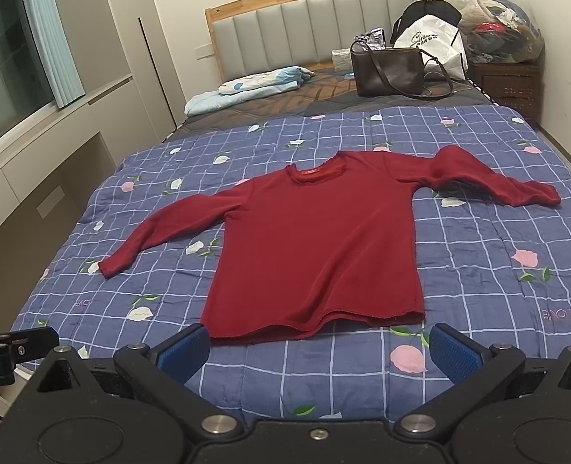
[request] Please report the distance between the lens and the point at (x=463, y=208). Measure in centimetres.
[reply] ~63.3 cm
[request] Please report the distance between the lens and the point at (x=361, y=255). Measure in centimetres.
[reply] ~58.4 cm
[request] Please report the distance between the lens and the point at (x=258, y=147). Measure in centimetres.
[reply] ~108.5 cm
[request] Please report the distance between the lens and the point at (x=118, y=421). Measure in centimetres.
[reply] ~5.3 cm
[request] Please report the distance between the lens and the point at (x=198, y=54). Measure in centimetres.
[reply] ~234.5 cm
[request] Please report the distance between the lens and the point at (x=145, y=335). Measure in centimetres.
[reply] ~58.5 cm
